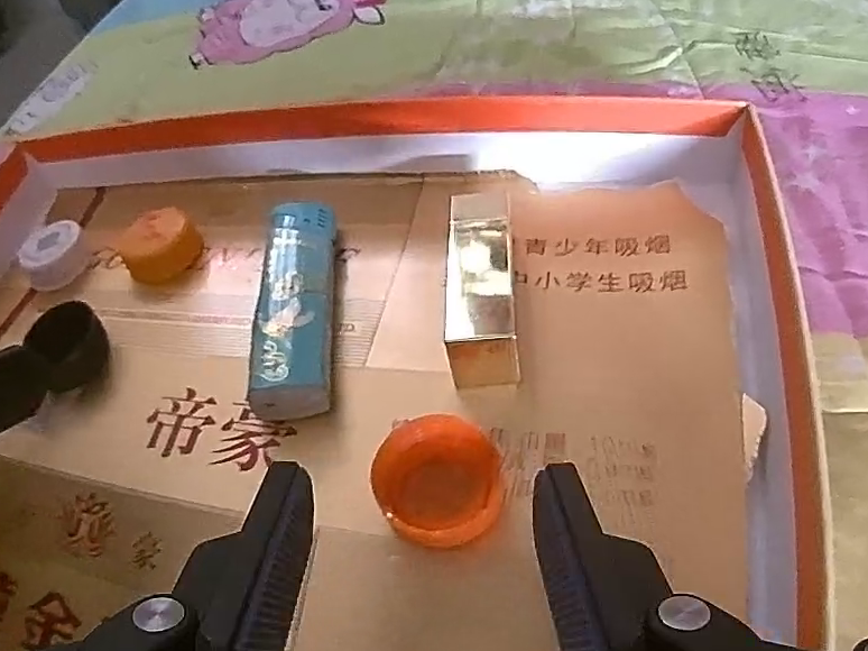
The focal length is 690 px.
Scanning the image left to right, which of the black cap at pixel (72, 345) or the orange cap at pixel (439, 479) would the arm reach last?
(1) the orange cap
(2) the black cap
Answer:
(1) the orange cap
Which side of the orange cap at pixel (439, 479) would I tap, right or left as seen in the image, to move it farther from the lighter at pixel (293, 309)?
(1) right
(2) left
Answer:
(2) left
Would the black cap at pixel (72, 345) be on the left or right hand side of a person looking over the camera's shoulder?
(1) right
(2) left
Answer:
(2) left
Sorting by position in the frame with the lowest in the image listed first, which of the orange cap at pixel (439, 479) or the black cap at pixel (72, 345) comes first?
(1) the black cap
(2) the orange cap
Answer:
(2) the orange cap
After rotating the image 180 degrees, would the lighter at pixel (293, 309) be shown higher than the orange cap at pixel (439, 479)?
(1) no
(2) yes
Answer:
(1) no
